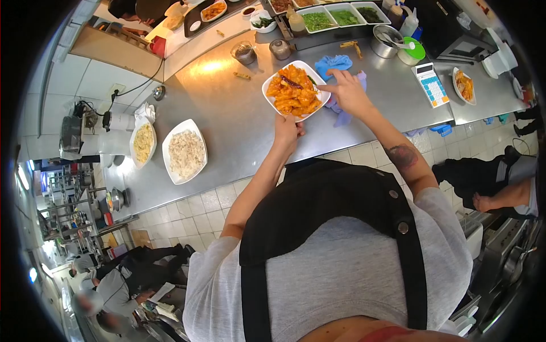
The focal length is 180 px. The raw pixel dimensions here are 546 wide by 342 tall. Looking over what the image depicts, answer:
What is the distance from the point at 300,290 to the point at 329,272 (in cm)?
3.5

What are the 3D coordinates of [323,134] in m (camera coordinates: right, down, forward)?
(0.133, -0.145, 0.541)

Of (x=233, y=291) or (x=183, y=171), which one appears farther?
(x=183, y=171)

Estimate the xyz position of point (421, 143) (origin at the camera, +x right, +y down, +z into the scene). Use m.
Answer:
(1.246, -0.324, 1.177)

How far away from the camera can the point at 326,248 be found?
18.1 cm

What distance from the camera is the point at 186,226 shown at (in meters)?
1.86

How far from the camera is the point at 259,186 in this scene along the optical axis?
37.0cm

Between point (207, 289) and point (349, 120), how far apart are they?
1.841 ft

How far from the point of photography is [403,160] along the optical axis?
1.052ft

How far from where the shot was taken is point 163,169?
734 mm

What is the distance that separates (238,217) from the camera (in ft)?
1.16

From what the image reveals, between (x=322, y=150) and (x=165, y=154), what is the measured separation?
24.18 inches

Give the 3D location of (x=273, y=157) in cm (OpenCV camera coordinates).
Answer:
(-1.8, -4.7, 37.3)

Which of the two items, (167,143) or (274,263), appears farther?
(167,143)

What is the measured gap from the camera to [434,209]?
204mm

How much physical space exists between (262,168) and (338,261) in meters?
0.26

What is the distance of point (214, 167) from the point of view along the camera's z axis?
0.63 meters

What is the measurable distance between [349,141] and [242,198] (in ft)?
1.23

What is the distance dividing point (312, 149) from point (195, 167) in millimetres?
424

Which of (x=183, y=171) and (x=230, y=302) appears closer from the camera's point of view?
(x=230, y=302)

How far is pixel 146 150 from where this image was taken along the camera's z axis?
68.6 centimetres
